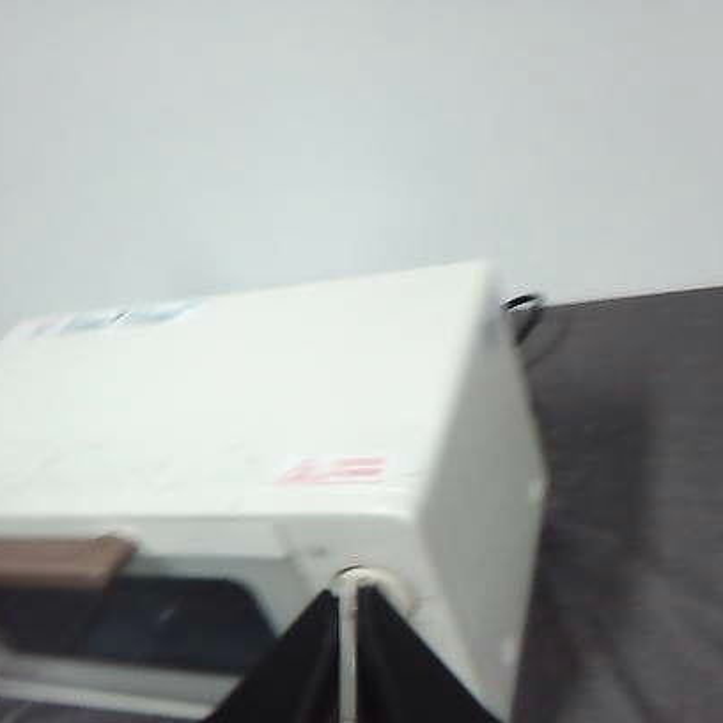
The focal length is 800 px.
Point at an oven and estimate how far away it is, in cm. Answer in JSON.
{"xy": [243, 461], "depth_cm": 36.7}
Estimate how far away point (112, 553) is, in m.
0.37
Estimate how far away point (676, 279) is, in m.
0.73
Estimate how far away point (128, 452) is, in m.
0.40
